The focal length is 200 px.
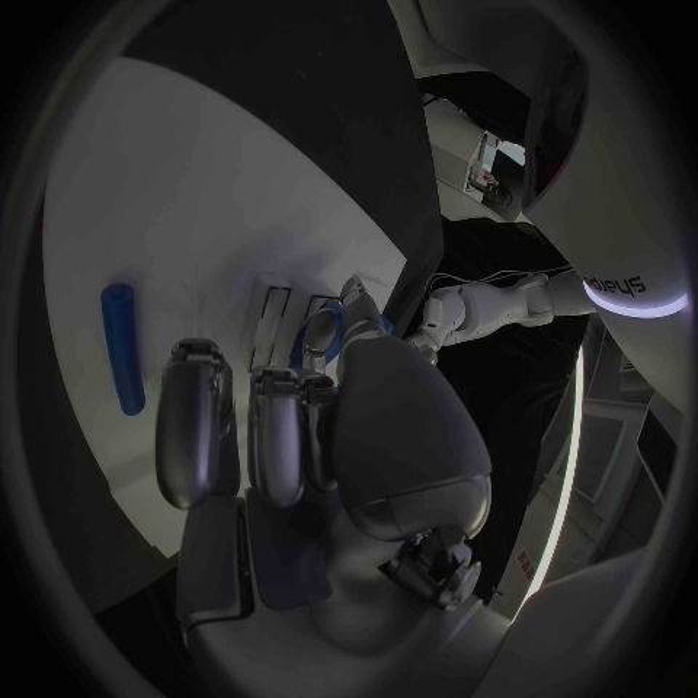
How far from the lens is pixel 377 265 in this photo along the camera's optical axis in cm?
24.5

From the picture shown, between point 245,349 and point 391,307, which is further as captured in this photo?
point 391,307

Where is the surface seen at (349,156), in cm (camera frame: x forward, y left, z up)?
(11.8, -0.4, 11.3)

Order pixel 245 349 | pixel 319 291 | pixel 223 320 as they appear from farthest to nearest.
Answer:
pixel 319 291 → pixel 245 349 → pixel 223 320

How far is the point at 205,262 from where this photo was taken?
0.263 ft

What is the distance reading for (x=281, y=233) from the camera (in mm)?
110

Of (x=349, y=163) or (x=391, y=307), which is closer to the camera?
(x=349, y=163)

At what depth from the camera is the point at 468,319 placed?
1.409ft

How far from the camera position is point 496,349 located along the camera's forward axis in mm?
966

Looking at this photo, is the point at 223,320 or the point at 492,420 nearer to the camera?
the point at 223,320

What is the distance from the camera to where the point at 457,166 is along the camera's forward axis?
105.8 centimetres

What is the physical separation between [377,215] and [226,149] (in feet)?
0.521

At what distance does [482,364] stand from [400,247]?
956 millimetres

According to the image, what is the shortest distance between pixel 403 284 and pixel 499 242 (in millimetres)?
1214

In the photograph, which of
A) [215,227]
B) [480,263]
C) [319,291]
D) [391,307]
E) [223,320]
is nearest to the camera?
[215,227]

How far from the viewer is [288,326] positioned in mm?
142

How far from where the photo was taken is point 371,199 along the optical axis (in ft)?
0.540

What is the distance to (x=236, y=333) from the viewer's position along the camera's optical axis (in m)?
0.118

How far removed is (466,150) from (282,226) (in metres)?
1.647

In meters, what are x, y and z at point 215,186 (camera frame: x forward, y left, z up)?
(0.066, 0.058, 0.058)

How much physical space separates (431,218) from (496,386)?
0.936m

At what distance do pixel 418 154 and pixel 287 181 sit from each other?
0.188m

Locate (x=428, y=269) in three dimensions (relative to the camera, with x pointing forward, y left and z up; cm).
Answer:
(52.5, -24.5, 18.4)
